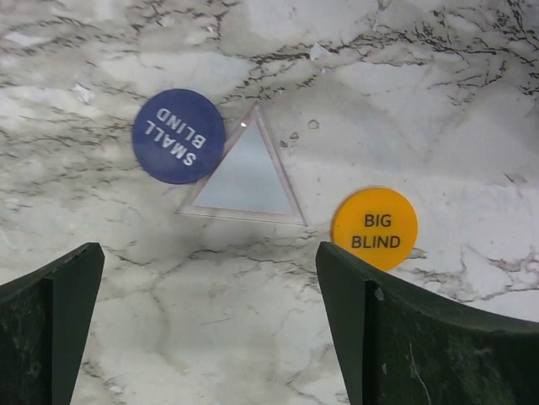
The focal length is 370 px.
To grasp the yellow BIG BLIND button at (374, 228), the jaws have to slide right.
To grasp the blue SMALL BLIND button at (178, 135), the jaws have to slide left.
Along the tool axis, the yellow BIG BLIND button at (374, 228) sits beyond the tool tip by 39 millimetres.
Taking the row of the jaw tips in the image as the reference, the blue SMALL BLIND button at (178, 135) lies above it.
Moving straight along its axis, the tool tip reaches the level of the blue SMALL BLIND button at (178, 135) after 64 millimetres.
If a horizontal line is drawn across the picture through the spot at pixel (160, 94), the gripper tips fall below it.
